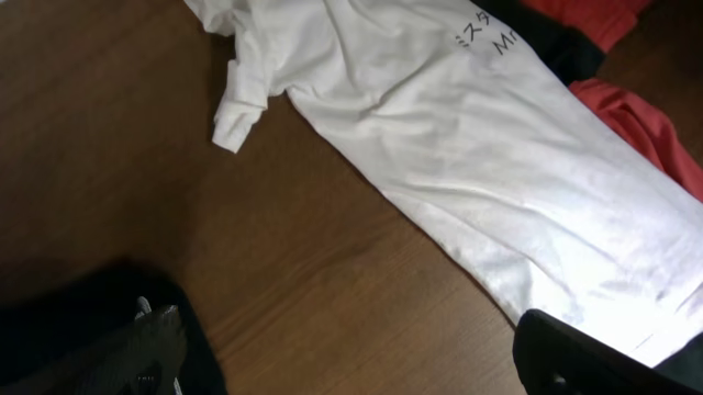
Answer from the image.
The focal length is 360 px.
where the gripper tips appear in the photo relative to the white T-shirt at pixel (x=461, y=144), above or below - below
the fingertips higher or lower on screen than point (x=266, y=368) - higher
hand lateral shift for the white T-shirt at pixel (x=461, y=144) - 3.7 inches to the right
